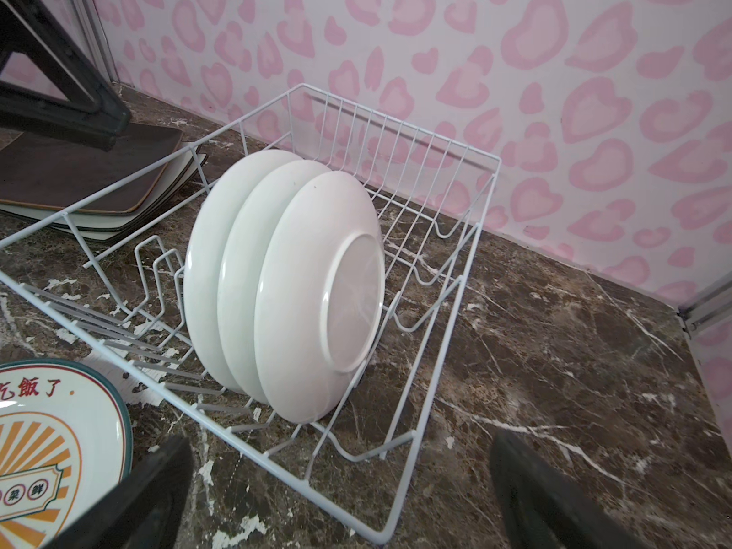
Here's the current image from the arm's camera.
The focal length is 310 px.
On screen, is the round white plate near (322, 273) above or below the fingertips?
above
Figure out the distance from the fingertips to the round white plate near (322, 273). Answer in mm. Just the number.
128
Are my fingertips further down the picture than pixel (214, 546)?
no
